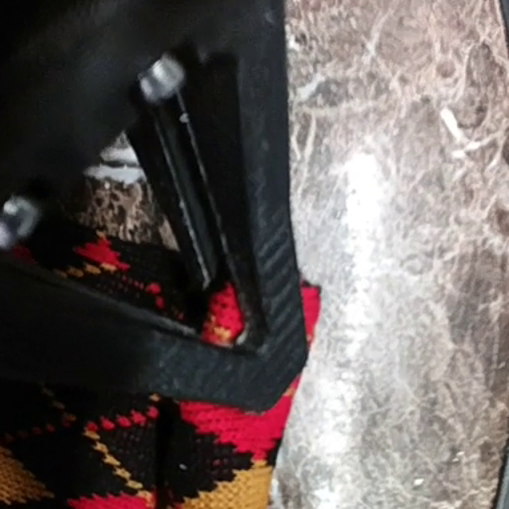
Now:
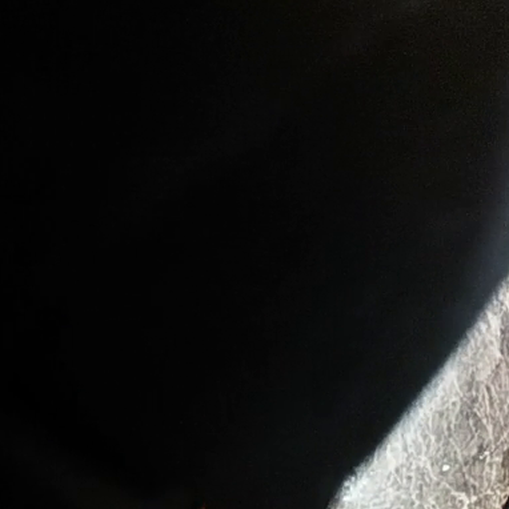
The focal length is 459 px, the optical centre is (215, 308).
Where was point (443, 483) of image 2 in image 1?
[419, 497]
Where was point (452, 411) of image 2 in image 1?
[411, 421]
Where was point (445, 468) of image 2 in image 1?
[418, 482]
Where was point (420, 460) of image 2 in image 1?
[387, 482]
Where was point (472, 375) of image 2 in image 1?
[425, 376]
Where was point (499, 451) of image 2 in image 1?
[474, 447]
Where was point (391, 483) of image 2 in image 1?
out of view
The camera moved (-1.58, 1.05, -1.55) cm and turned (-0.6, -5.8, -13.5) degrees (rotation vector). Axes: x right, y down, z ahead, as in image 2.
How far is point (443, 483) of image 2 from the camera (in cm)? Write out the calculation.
Same point in image 1: (419, 497)
Lens distortion: too large to triangulate
Estimated depth ≈ 11.8 cm
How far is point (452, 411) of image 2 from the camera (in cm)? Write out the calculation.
Same point in image 1: (411, 421)
Lens distortion: too large to triangulate
Estimated depth ≈ 11.9 cm
